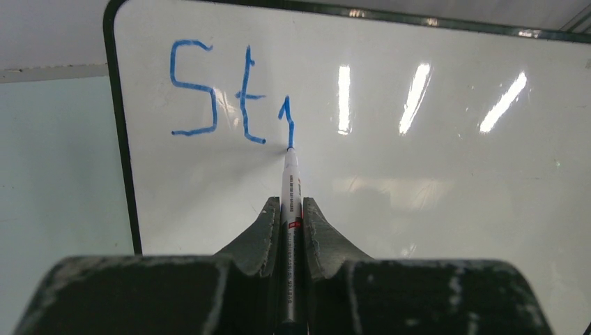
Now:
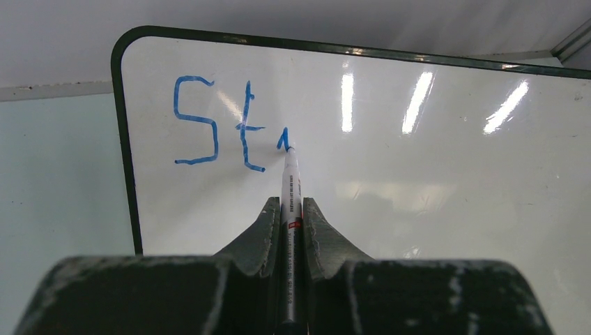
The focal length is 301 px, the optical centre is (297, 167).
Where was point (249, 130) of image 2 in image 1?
[249, 99]
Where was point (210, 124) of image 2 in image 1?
[208, 92]
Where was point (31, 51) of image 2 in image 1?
[20, 30]
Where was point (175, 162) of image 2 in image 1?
[172, 133]
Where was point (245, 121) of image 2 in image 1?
[245, 89]
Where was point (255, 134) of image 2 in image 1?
[255, 103]
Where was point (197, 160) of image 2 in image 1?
[195, 131]
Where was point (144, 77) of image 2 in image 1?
[139, 40]
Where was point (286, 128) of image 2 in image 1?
[287, 97]
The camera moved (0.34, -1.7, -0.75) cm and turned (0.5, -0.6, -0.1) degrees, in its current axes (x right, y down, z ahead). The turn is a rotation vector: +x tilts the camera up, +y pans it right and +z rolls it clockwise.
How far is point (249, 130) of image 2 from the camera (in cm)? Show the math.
Match in image 1: (249, 99)
Lens distortion: small
With the camera's turn undone = (249, 99) rotated by (-0.5, 0.6, 0.1) degrees = (252, 102)
Disparity in y = 102 - 130 = -28 px
Pixels from centre = 102 - 167 = -65 px
Depth = (focal length * move down - pixels from centre * move ahead) / disparity = (301 * (-1.7) - (-65) * (-0.75)) / (-28) = (-511.7 - 48.75) / (-28) = -560.45 / (-28) = 20.0 cm
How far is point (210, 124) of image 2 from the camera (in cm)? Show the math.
Match in image 1: (208, 92)
Lens distortion: small
With the camera's turn undone = (208, 92) rotated by (-0.5, 0.6, 0.1) degrees = (212, 95)
Disparity in y = 95 - 124 = -29 px
Pixels from centre = 95 - 167 = -72 px
Depth = (focal length * move down - pixels from centre * move ahead) / disparity = (301 * (-1.7) - (-72) * (-0.75)) / (-29) = (-511.7 - 54) / (-29) = -565.7 / (-29) = 19.5 cm
